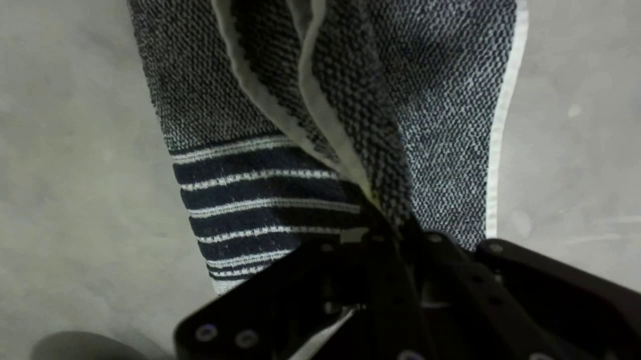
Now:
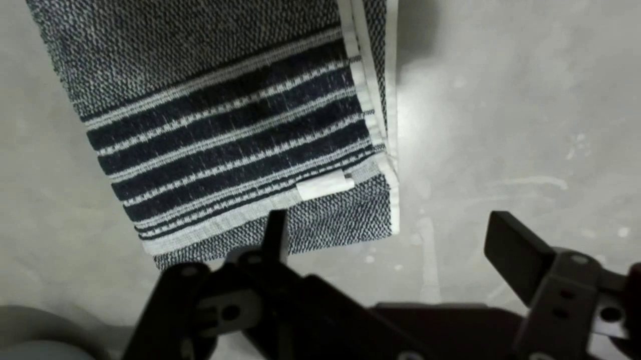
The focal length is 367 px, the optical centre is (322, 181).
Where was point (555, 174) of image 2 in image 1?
out of view
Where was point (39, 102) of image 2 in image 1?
[126, 131]
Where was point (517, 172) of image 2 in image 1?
[633, 209]
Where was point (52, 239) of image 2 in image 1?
[124, 266]
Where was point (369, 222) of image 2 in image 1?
hidden
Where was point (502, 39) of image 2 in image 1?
[629, 64]
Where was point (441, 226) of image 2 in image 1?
hidden
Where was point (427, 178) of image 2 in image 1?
[528, 214]
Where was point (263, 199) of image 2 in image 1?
hidden
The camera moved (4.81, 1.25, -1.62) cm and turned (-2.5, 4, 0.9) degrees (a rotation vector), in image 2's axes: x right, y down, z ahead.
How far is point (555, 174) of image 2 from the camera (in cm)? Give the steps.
Same point in image 1: out of view, so can't triangulate
Depth by eye: about 29.7 cm
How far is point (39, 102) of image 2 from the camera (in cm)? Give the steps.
Same point in image 1: (126, 131)
Lens distortion: small
Corrected for the turn = (126, 131) rotated by (2.5, -4, -0.9) degrees = (89, 116)
Disparity in x = 89 - 39 = 50 px
Pixels from centre = 89 - 322 = -233 px
Depth = (focal length * move right - pixels from centre * move ahead) / disparity = (367 * 4.81 - (-233) * (-1.62)) / 50 = (1765.27 - 377.46) / 50 = 1387.81 / 50 = 27.8 cm
